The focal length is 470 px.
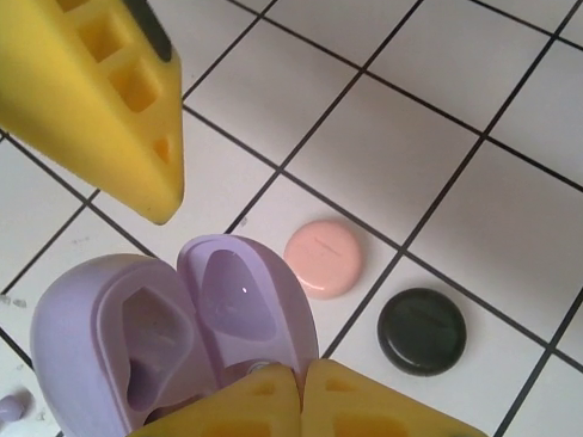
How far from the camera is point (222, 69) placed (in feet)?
1.20

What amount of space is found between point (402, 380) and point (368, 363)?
0.068 feet

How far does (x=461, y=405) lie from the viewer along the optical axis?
0.26m

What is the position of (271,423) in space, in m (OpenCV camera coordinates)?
(-0.003, 0.030, 0.069)

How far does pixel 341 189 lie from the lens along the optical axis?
318mm

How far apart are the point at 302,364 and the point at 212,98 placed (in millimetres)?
303

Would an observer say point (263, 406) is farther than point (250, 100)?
No

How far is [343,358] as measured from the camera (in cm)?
28.0

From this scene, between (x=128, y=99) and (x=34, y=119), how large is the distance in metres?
0.03

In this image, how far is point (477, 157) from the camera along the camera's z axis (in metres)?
0.32

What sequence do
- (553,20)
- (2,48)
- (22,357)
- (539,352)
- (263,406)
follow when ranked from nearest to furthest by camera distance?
1. (263,406)
2. (2,48)
3. (539,352)
4. (22,357)
5. (553,20)

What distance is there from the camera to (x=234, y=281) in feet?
0.29

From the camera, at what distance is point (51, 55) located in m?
0.10

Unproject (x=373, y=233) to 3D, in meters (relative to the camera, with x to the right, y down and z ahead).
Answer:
(0.053, 0.010, 0.305)

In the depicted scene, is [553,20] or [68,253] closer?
[68,253]

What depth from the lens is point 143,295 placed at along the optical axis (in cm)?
8.1

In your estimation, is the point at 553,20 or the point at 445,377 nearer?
the point at 445,377

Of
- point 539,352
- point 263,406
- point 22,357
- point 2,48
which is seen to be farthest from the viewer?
point 22,357

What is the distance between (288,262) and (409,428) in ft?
0.72

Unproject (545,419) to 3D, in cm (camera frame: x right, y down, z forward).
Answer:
(13.9, 11.0, 25.6)

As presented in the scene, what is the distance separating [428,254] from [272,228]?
101 millimetres

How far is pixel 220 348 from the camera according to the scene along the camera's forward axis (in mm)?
91

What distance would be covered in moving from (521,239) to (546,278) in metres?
0.03
